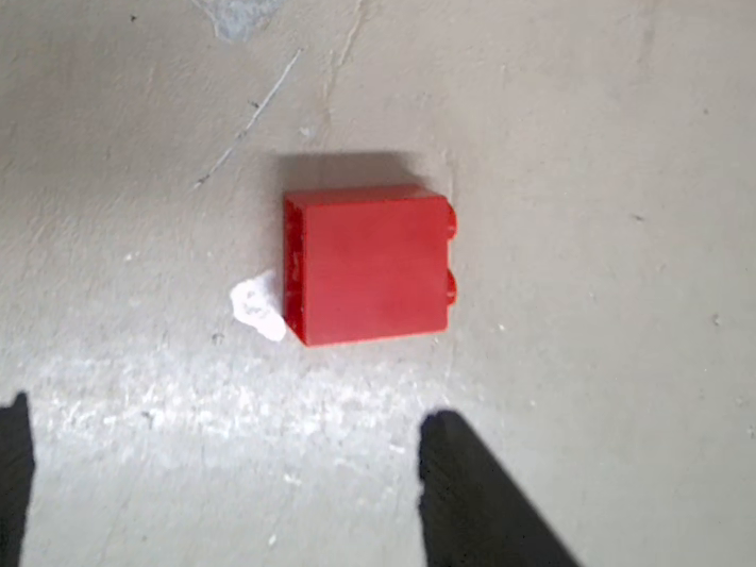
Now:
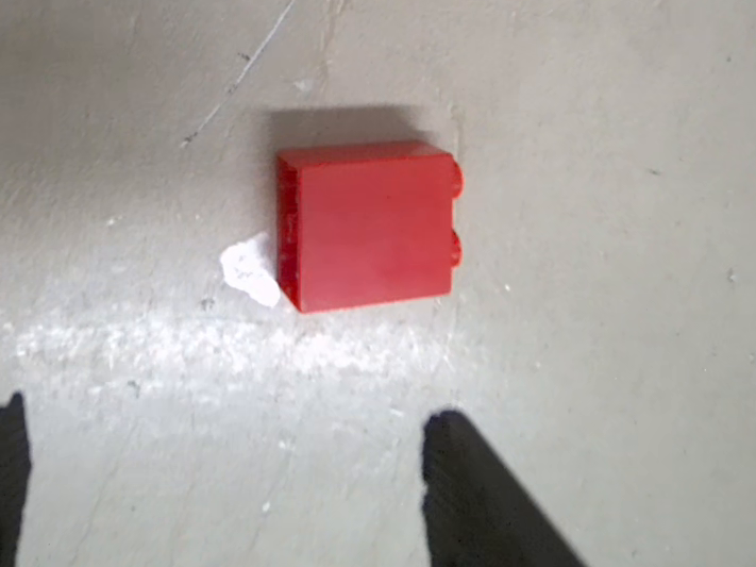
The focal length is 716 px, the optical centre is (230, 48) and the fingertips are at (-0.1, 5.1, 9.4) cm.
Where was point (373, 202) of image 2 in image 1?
[373, 242]
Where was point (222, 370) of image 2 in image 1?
[231, 403]
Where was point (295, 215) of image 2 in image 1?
[300, 253]
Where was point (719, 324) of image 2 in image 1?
[706, 367]
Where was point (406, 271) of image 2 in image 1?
[405, 309]
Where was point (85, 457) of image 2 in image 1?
[100, 487]
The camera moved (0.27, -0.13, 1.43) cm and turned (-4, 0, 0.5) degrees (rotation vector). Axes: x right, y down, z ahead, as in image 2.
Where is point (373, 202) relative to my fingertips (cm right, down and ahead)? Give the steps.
Match in image 1: (373, 242)
Lens distortion: small, but non-square pixels can throw off triangulation
Depth: about 16.0 cm
Right of the camera: about 3.2 cm
Down from the camera: about 3.2 cm
Offset = (right, down, depth) - fingertips = (3.2, 3.2, 16.0) - (-0.1, 5.1, 9.4) = (3.3, -1.9, 6.6) cm
If I closed now, would that point be between the fingertips? no
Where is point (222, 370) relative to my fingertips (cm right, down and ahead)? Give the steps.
Match in image 1: (231, 403)
Lens distortion: small, but non-square pixels can throw off triangulation
Depth: about 17.0 cm
Right of the camera: about -0.2 cm
Down from the camera: about 7.2 cm
Offset = (right, down, depth) - fingertips = (-0.2, 7.2, 17.0) - (-0.1, 5.1, 9.4) = (-0.1, 2.1, 7.6) cm
If I closed now, would that point be between the fingertips? no
